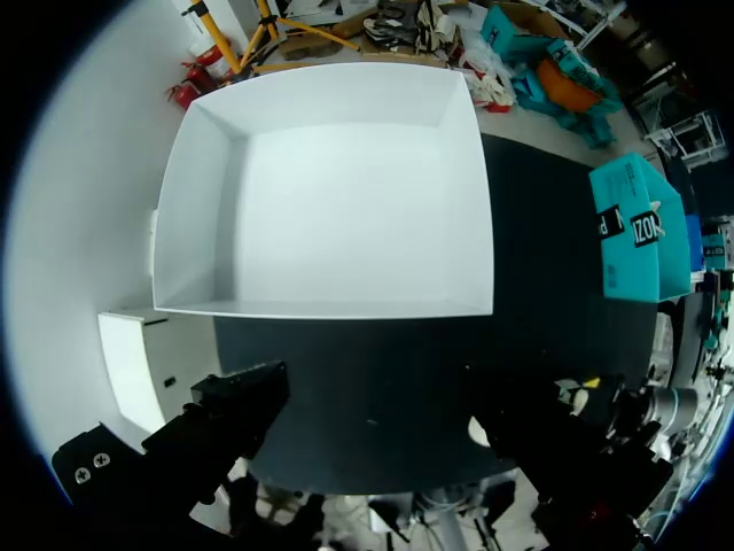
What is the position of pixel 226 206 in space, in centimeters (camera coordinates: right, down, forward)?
(-25.4, -13.2, 33.4)

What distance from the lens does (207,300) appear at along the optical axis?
0.313 m

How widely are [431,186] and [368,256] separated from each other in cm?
14.5

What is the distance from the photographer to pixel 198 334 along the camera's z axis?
900 millimetres

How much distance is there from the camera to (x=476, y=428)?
12.69 inches

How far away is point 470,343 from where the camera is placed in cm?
34.9

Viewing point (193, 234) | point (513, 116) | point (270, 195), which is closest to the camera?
point (193, 234)

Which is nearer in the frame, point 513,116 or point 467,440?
point 467,440

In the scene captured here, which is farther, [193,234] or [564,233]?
[564,233]

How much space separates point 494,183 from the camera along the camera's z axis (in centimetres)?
34.6

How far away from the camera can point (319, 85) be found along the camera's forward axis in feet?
0.782

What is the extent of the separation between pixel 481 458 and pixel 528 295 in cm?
33.0

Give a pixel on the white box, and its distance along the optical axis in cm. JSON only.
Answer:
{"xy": [327, 185], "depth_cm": 33.8}

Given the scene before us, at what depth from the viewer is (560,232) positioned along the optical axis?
0.351 m

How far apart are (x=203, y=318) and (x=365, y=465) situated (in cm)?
96.7

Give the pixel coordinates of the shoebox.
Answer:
(637,235)

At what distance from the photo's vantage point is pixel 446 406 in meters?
0.351

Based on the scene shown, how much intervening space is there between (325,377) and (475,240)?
28.3cm

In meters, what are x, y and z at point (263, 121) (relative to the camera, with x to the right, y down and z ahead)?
(-0.188, -0.269, 0.299)
